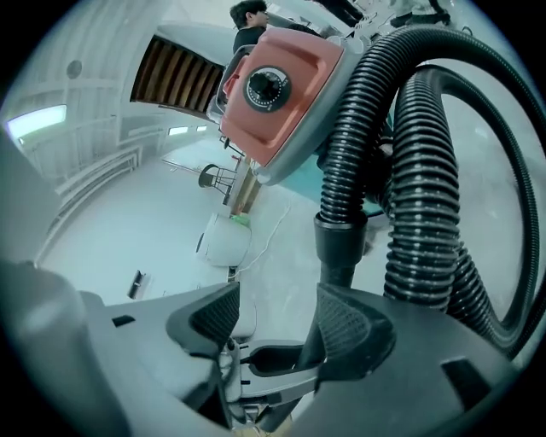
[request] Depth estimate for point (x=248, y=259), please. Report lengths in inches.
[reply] 47.7 inches.
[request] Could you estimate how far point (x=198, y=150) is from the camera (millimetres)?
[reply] 3872 millimetres.
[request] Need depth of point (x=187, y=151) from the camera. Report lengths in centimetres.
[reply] 344.4 centimetres.
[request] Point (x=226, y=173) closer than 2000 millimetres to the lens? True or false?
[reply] False.
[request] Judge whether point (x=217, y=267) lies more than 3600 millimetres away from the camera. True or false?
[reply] False.
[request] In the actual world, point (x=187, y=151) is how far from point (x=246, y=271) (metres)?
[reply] 4.427 metres.
